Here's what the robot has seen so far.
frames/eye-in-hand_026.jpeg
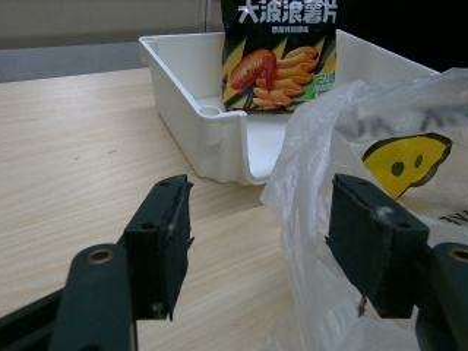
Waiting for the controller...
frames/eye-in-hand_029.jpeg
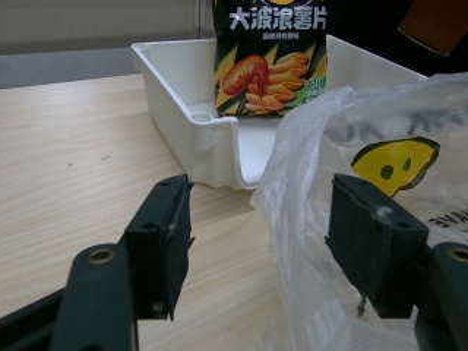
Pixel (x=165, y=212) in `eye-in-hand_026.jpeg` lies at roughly 0.08 m from the camera.
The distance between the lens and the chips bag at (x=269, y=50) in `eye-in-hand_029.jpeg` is 0.35 m.
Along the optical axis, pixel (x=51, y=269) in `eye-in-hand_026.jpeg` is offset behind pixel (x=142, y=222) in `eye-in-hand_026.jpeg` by 0.14 m.
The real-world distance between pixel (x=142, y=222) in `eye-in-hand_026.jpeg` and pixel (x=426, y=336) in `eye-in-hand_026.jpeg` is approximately 0.07 m.
